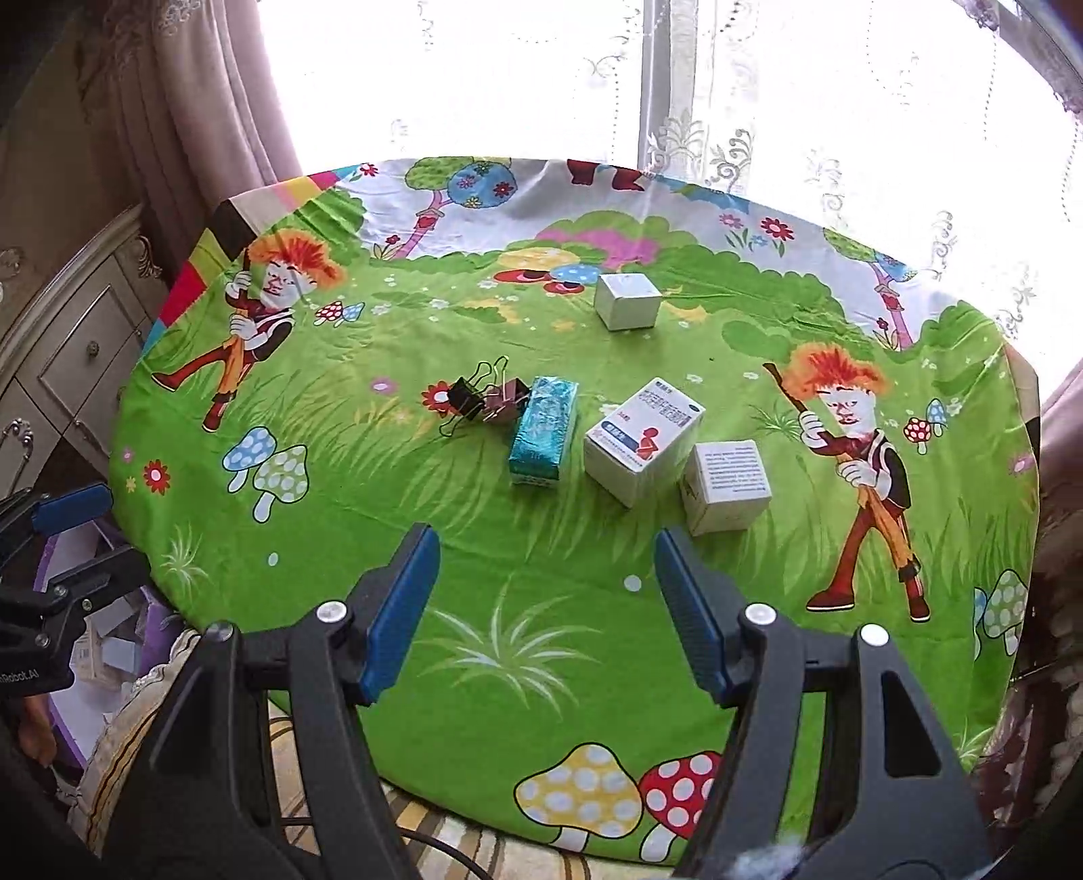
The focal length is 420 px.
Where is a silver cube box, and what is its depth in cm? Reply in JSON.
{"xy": [628, 300], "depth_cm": 32.9}
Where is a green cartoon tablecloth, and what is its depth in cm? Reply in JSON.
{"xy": [542, 610], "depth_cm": 21.1}
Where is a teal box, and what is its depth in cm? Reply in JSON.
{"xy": [544, 434], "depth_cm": 25.1}
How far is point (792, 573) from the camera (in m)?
0.213
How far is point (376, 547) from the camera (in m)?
0.233
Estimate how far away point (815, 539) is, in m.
0.224
